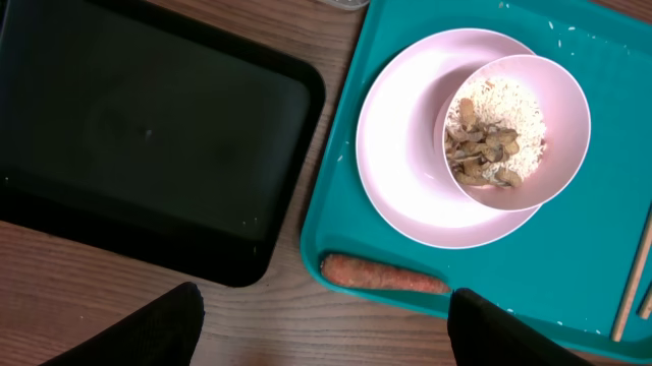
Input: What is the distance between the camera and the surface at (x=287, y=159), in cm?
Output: approx. 29.3 cm
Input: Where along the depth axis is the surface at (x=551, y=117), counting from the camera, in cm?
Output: approx. 27.0 cm
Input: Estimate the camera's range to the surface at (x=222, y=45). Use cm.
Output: approx. 27.3 cm
